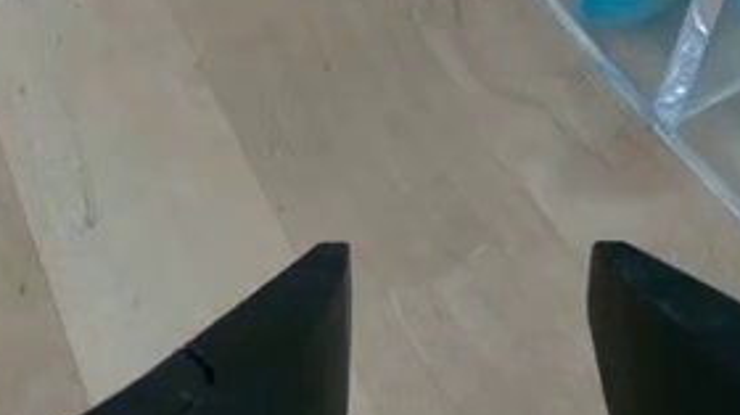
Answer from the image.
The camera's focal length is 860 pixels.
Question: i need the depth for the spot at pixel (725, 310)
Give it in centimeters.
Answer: 8.4 cm or so.

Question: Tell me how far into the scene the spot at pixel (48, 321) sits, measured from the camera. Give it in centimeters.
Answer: The depth is 17.3 cm.

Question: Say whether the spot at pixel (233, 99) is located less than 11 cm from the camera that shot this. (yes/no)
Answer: No

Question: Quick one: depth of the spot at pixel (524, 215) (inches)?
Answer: 6.7 in, roughly.

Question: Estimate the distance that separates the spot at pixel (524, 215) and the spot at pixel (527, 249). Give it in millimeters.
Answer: That's roughly 7 mm.

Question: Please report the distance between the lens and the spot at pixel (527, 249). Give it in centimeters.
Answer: About 16.7 cm.

